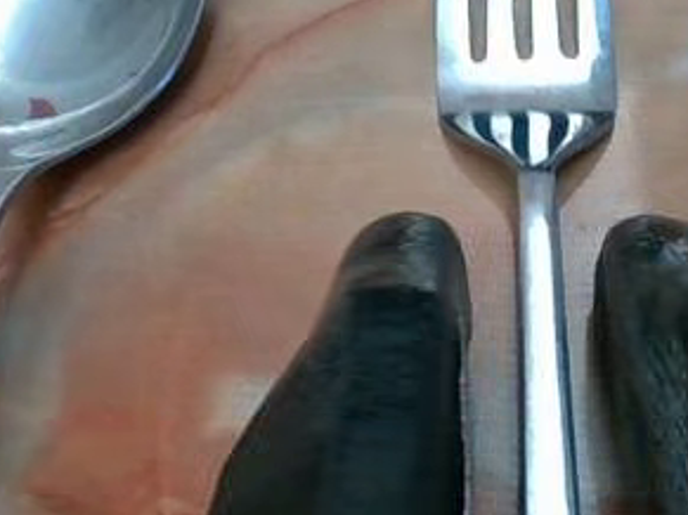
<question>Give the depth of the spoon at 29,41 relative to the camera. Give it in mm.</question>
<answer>~121 millimetres.</answer>
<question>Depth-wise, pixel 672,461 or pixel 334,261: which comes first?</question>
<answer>Pixel 672,461.</answer>
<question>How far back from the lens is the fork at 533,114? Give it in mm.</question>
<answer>~116 millimetres.</answer>
